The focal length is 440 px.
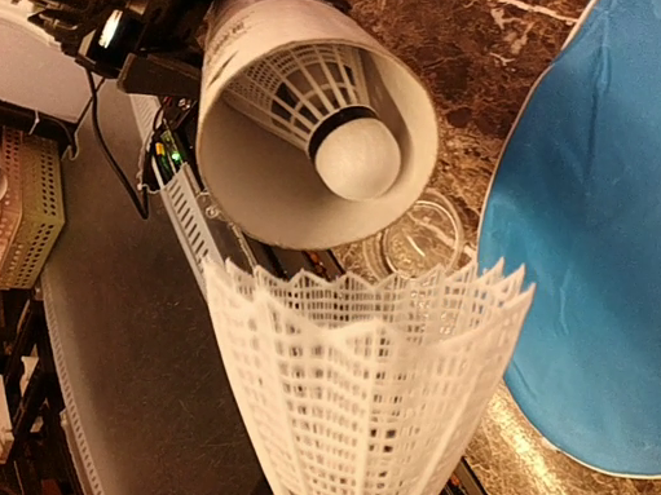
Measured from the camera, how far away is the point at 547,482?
8.06 inches

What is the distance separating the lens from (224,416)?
35.1 centimetres

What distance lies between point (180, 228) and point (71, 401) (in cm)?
35.0

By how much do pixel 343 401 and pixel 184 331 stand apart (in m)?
0.373

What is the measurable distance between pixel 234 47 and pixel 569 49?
0.706 feet

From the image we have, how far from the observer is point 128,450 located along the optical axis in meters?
0.436

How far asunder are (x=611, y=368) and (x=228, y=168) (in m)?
0.199

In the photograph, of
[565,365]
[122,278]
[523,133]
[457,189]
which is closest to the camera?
[565,365]

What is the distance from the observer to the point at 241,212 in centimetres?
12.5

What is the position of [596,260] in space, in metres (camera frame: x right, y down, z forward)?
(0.138, 0.006, 0.201)

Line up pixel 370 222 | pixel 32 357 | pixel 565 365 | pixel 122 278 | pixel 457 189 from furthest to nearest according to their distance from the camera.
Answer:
pixel 32 357, pixel 122 278, pixel 457 189, pixel 565 365, pixel 370 222

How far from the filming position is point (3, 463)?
0.686 meters

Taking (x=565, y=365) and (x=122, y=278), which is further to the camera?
(x=122, y=278)

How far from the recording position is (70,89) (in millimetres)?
636

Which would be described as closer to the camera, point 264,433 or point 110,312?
point 264,433

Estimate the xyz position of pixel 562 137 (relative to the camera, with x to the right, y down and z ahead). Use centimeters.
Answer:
(12.8, -6.2, 21.9)

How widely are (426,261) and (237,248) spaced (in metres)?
0.169

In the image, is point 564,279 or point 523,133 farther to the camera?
point 523,133

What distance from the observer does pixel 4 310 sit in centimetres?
294.4

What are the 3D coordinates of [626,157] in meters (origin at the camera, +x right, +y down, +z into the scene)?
(0.158, -0.050, 0.198)

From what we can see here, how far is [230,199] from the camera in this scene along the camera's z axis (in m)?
0.123

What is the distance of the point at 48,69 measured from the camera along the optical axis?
58.8 cm

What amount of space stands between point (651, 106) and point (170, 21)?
25.6 centimetres
